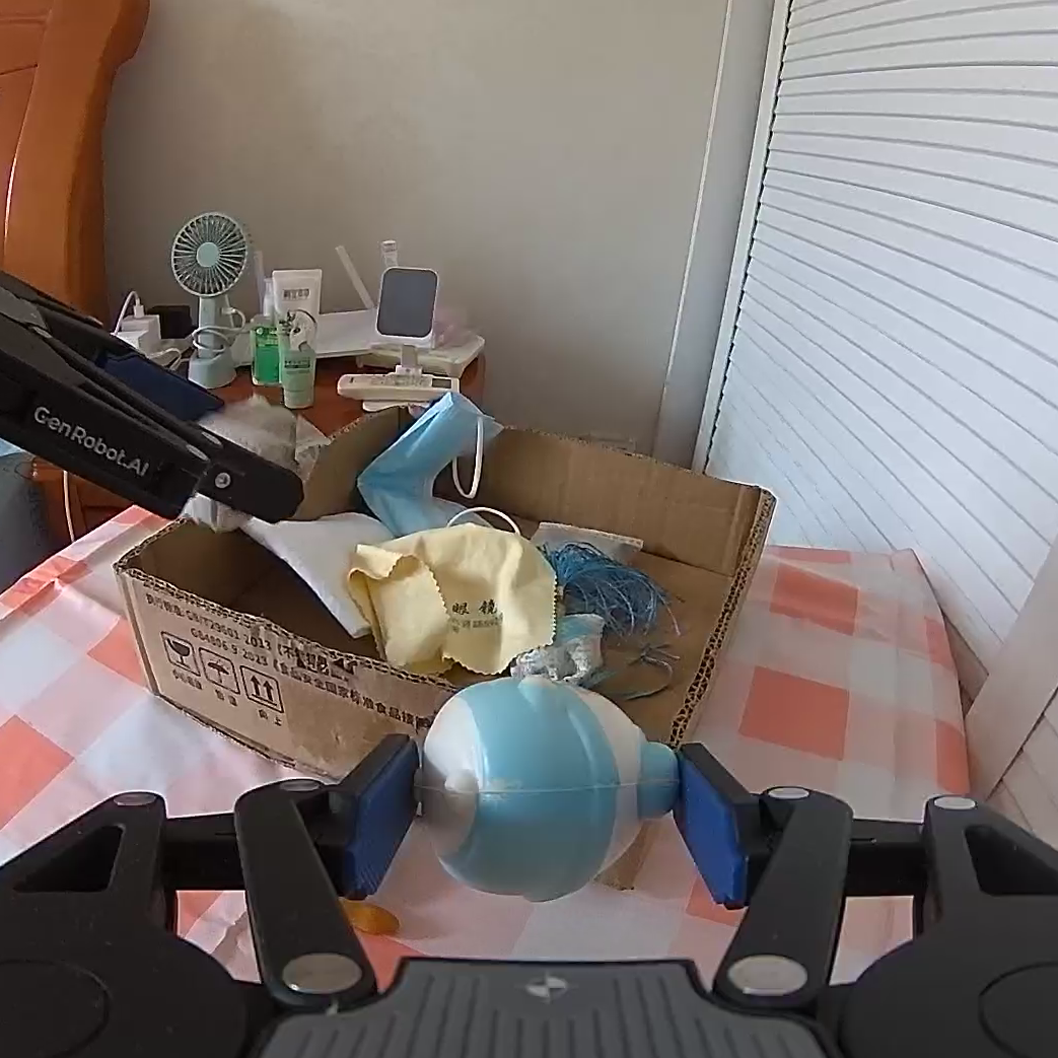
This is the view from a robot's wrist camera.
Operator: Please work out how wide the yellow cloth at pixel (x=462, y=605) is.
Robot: 3.8 inches.
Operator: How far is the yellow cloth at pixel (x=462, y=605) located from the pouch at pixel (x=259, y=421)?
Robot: 6.0 inches.
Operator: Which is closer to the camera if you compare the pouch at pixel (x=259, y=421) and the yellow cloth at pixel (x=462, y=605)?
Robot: The pouch.
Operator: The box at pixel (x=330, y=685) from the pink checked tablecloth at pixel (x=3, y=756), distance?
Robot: 7.4 inches.
